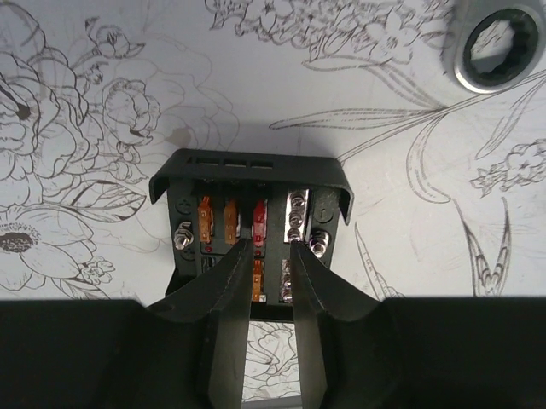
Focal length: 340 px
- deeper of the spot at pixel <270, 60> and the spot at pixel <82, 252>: spot at pixel <82, 252>
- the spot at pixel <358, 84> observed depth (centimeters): 15.2
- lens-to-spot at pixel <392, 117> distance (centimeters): 15.8
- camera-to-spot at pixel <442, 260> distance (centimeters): 19.9
